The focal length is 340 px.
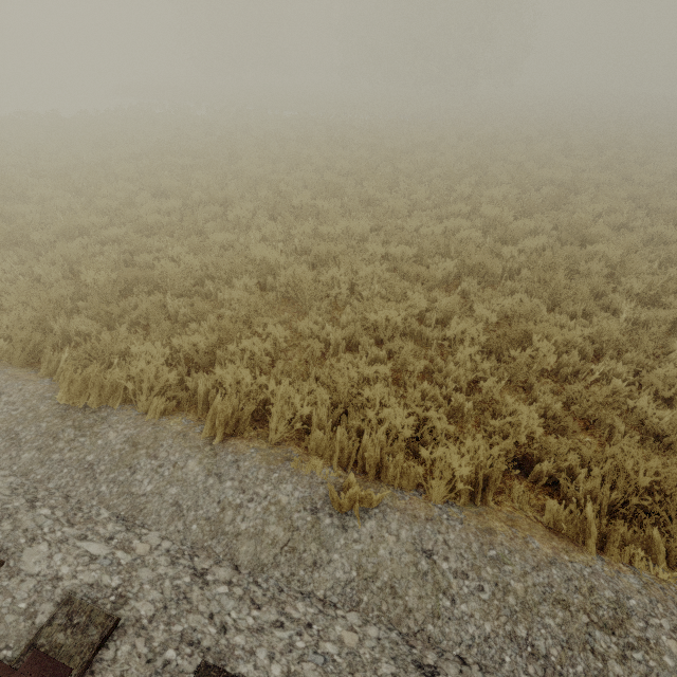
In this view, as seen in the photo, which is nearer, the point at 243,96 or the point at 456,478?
the point at 456,478

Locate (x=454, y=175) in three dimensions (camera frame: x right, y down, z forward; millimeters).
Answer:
(4202, -5930, 12281)

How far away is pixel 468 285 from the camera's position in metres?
6.84

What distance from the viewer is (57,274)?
655 cm

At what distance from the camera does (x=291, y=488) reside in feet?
10.4

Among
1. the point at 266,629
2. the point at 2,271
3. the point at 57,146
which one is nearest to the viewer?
the point at 266,629

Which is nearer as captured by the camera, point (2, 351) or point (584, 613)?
point (584, 613)

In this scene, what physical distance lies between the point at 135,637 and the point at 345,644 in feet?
4.54

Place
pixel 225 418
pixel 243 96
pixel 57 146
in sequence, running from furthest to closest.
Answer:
pixel 243 96 → pixel 57 146 → pixel 225 418

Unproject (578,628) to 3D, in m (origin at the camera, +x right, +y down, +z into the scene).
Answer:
(1.72, 2.08, 2.42)

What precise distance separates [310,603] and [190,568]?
0.95m

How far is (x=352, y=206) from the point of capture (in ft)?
32.7

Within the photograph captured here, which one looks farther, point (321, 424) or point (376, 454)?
point (321, 424)

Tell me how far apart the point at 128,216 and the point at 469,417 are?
30.4ft

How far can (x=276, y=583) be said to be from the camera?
2.59 meters

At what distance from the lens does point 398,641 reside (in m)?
2.33

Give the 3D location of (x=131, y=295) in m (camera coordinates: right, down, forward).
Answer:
(-3.68, -0.76, 6.02)

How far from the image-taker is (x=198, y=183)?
11.0 m

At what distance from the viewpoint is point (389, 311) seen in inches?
204

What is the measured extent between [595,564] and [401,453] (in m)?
1.79

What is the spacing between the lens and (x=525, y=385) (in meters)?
4.89
